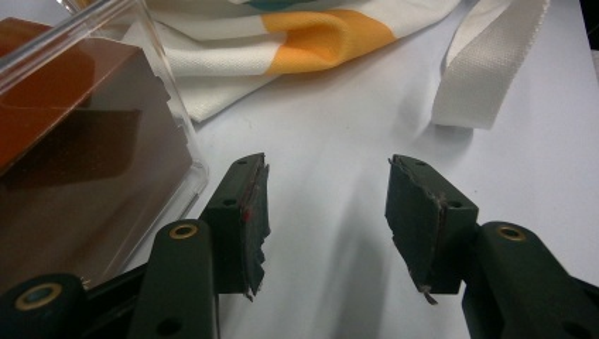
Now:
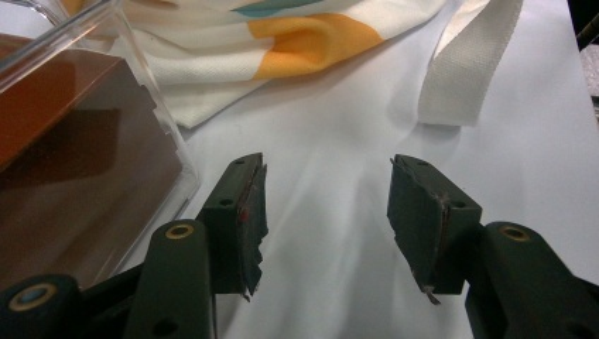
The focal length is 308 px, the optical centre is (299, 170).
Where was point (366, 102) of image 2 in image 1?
[378, 101]
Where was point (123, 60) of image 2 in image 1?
[140, 49]
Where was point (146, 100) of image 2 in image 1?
[160, 92]
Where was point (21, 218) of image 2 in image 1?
[35, 209]
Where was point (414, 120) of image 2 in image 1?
[426, 121]
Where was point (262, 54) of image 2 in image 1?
[274, 48]
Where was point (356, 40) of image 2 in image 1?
[370, 37]
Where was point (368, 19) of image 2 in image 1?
[381, 16]
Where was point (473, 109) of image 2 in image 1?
[490, 112]
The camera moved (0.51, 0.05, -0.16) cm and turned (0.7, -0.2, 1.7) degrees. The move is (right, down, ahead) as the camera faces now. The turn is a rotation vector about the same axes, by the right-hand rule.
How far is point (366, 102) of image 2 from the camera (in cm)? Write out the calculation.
Match in image 1: (378, 101)
Lens distortion: small
With the camera's turn undone = (378, 101) rotated by (-0.7, 0.2, -1.7) degrees = (377, 103)
Parallax in x = 377 − 366 = 11 px
Pixels from centre = 377 − 299 = 78 px
Depth = (focal length × move right − pixels from centre × move ahead) ÷ parallax = (308 × 0.51 − 78 × (-0.16)) ÷ 11 = (157.08 − (-12.48)) ÷ 11 = 169.56 ÷ 11 = 15.4 cm
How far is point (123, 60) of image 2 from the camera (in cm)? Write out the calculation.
Match in image 1: (140, 49)
Lens distortion: small
With the camera's turn undone = (140, 49) rotated by (-0.7, 0.2, -1.7) degrees = (139, 58)
Parallax in x = 139 − 123 = 16 px
Pixels from centre = 139 − 299 = -160 px
Depth = (focal length × move right − pixels from centre × move ahead) ÷ parallax = (308 × 0.51 − (-160) × (-0.16)) ÷ 16 = (157.08 − 25.6) ÷ 16 = 131.48 ÷ 16 = 8.2 cm
